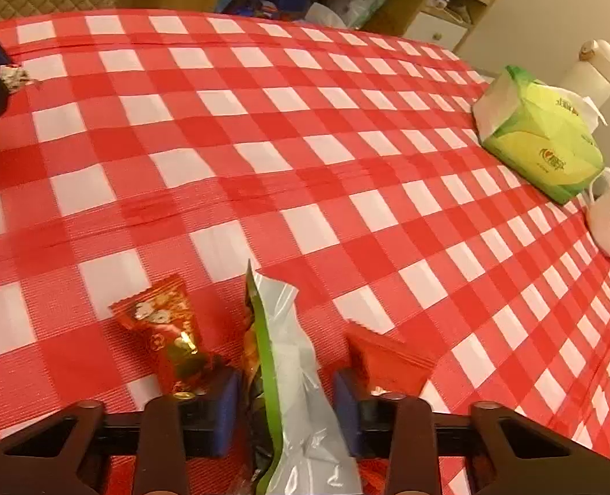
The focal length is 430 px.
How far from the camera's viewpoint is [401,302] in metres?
0.219

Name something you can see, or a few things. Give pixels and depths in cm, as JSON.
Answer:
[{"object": "silver-green snack bag", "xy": [288, 395], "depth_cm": 12.0}]

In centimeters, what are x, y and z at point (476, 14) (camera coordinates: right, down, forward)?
(54.4, -74.4, 114.2)

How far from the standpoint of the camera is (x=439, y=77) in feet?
1.618

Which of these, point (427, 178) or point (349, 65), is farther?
point (349, 65)

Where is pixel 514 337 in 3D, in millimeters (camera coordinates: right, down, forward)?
(135, 56, 249)

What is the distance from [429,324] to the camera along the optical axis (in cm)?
21.9

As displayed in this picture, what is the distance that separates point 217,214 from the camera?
197 millimetres

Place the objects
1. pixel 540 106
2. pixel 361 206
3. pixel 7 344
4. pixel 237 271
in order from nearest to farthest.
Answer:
pixel 7 344 < pixel 237 271 < pixel 361 206 < pixel 540 106

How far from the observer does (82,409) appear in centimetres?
7.9

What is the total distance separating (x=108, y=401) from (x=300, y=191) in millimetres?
149

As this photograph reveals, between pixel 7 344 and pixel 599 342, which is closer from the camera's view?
pixel 7 344

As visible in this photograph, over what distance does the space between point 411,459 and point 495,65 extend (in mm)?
1404

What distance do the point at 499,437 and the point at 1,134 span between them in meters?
0.227

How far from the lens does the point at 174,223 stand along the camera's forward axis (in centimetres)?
18.3

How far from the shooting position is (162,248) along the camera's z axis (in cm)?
17.3

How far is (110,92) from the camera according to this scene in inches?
8.51

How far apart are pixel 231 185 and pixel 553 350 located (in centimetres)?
24.4
